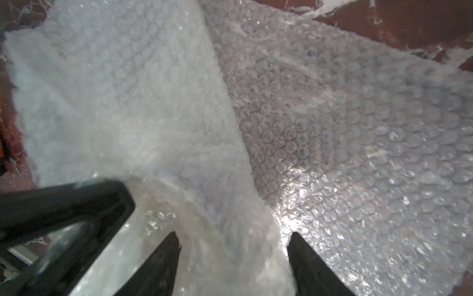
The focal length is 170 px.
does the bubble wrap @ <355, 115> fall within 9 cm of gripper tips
Nope
